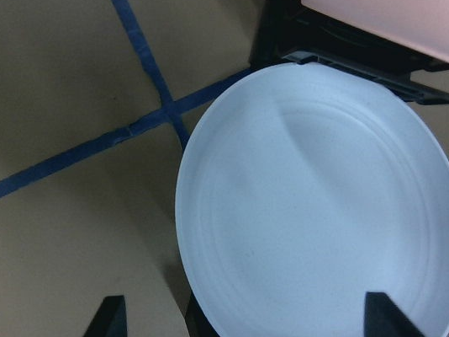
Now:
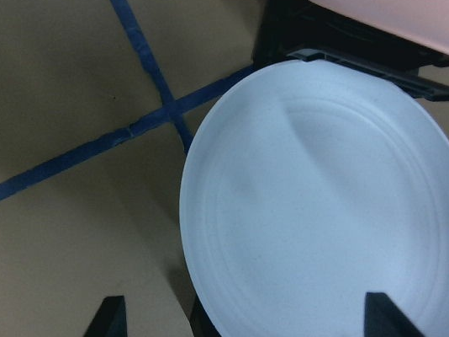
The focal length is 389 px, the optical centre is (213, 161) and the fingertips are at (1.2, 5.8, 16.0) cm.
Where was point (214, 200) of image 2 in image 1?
[207, 200]
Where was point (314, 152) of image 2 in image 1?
[308, 153]
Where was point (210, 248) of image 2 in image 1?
[203, 246]
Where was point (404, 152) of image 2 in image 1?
[395, 155]
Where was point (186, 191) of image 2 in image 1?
[182, 189]
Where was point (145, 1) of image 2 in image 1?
[146, 4]
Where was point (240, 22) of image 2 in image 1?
[238, 26]
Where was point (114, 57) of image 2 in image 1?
[115, 59]
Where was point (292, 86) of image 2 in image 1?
[287, 88]
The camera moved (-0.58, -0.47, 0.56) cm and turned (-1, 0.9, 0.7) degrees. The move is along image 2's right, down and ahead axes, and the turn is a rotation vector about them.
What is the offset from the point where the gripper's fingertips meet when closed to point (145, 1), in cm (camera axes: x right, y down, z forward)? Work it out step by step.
Match in image 1: (146, 4)
Lens distortion: small
With the camera's turn undone = (146, 4) rotated by (1, -0.9, -0.7) degrees = (137, -4)
Shift in x = 137 − 145 = -8 px, too small to triangulate
Depth by eye ≈ 24.3 cm
Right of the camera = (x − centre x) × depth / focal length = (145 − 213) × 24.3 / 389 = -4.2 cm
Down from the camera = (y − centre y) × depth / focal length = (1 − 161) × 24.3 / 389 = -10.0 cm
From the fingertips = (right, down, depth) − fingertips = (-4.2, -10.0, 24.3) − (1.2, 5.8, 16.0) = (-5.4, -15.8, 8.3) cm
Would closing now pinch that exact spot? no
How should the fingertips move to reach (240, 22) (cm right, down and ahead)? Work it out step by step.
Match in image 1: (238, 26)
Lens distortion: small, but there's too little parallax to triangulate reliably
Depth by eye ≈ 25.7 cm
Right of the camera = (x − centre x) × depth / focal length = (240 − 213) × 25.7 / 389 = 1.8 cm
Down from the camera = (y − centre y) × depth / focal length = (22 − 161) × 25.7 / 389 = -9.2 cm
From the fingertips = (right, down, depth) − fingertips = (1.8, -9.2, 25.7) − (1.2, 5.8, 16.0) = (0.6, -15.0, 9.7) cm
Would closing now pinch that exact spot? no
